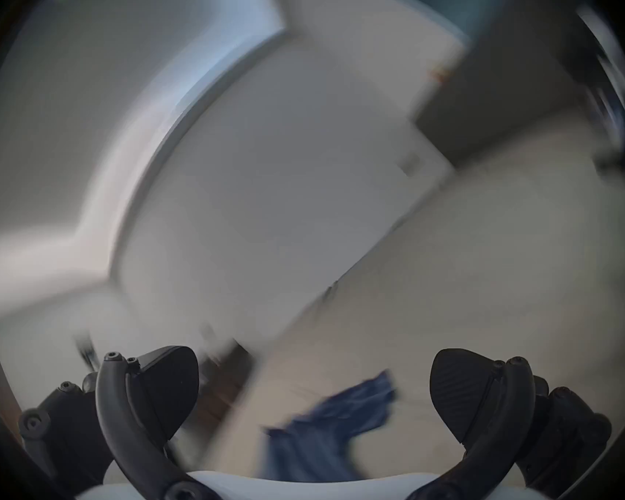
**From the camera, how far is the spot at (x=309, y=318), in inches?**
52.3 in, roughly.

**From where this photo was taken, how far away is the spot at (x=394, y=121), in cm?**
125.3 cm or so.

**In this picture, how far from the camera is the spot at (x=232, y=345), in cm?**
The camera is 167.5 cm from the spot at (x=232, y=345).

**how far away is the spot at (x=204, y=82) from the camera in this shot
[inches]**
It's about 50.0 in away.

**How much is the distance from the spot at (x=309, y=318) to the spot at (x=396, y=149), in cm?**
Roughly 131.6 cm in a straight line.

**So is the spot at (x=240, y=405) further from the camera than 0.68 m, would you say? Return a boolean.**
true

